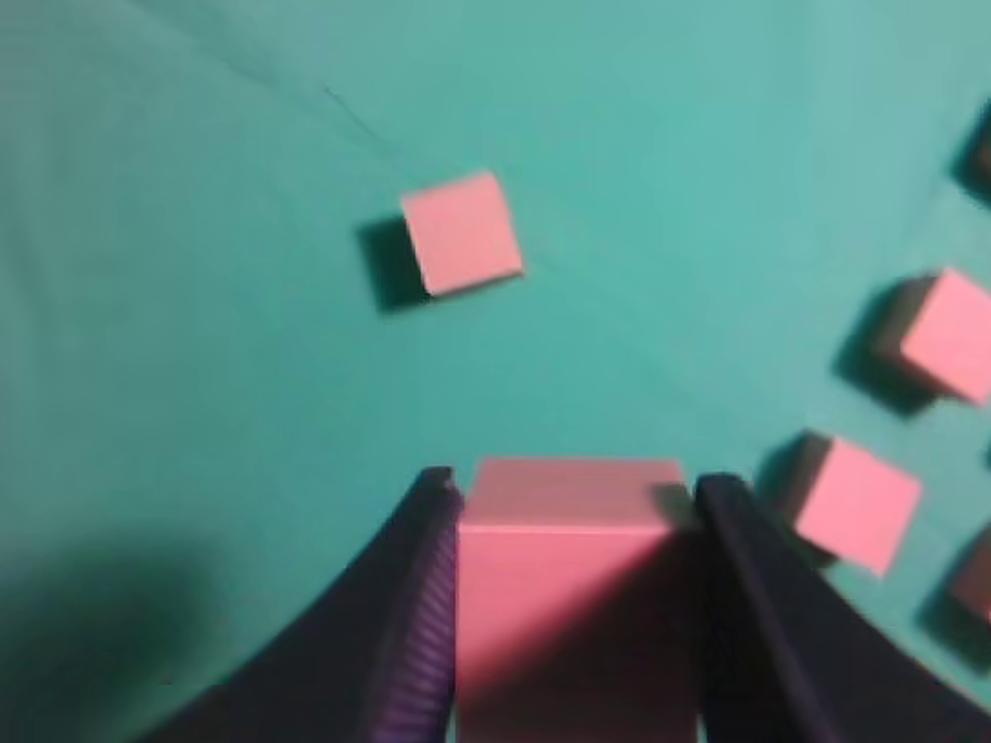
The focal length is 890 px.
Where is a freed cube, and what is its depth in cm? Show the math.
Location: (576, 547)
Edge pixels: (459, 599), (698, 603)
Apparent size = sqrt((698 - 459)^2 + (603 - 599)^2) = 239 px
Actual size ≈ 2.8 cm
Distance from the camera = focal length * actual size / apparent size = 890 * 2.8 / 239 = 10.4 cm
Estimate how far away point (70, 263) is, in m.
0.294
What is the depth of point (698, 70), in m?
0.303
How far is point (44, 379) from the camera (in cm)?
29.2
